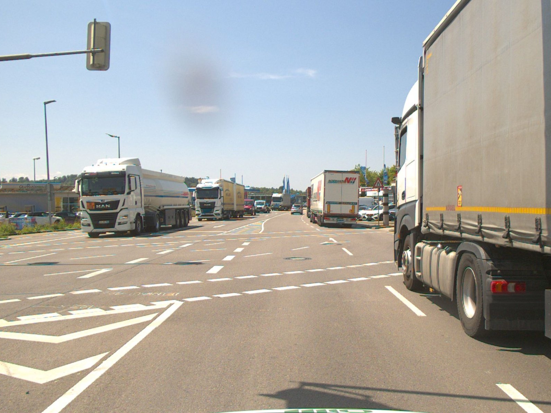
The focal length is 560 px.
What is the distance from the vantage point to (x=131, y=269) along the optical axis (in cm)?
1307

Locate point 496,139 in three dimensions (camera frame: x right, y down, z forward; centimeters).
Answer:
(232, -67, 573)

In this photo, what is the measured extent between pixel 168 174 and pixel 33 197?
33.6 meters

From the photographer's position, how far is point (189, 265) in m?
14.0

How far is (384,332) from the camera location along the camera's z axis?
6688mm

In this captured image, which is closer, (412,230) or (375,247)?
(412,230)

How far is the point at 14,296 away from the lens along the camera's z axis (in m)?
9.42

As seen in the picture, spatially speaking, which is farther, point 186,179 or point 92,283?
point 186,179

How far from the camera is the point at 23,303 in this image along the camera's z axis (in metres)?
8.65

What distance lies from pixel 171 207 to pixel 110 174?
26.5 feet

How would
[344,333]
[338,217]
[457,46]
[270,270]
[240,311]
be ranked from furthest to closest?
[338,217] → [270,270] → [240,311] → [457,46] → [344,333]

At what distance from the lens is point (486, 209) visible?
6032 millimetres

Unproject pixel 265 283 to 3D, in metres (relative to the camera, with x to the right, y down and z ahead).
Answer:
(-0.19, 1.44, 10.97)

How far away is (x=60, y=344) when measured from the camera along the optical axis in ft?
20.0

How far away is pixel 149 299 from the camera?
9.06 meters

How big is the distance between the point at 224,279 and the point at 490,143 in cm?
683

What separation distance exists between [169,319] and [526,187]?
476cm

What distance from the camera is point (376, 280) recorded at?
1122cm

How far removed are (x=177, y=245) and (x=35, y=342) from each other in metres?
14.8

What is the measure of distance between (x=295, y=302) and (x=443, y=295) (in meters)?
2.25

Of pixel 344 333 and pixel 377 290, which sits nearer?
pixel 344 333

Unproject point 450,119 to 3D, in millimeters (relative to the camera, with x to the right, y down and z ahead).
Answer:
(2386, -1134, 7486)

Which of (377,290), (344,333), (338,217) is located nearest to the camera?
(344,333)
